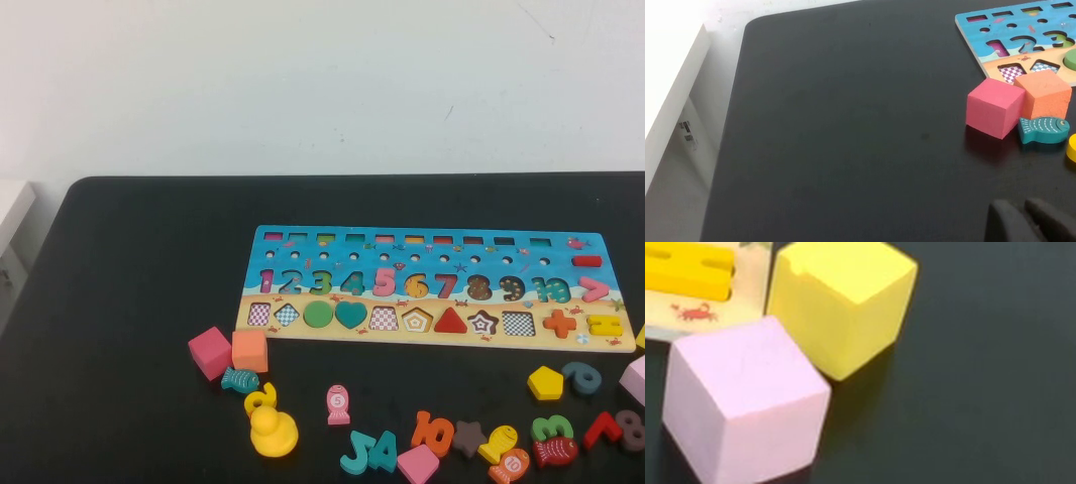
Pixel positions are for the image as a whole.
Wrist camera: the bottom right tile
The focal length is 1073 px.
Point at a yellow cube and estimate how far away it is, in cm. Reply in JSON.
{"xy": [845, 292], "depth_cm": 30.7}
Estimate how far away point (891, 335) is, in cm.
33.4
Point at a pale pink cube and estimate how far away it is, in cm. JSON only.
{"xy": [747, 401], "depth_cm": 26.7}
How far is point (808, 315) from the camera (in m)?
0.318
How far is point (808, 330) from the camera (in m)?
0.320
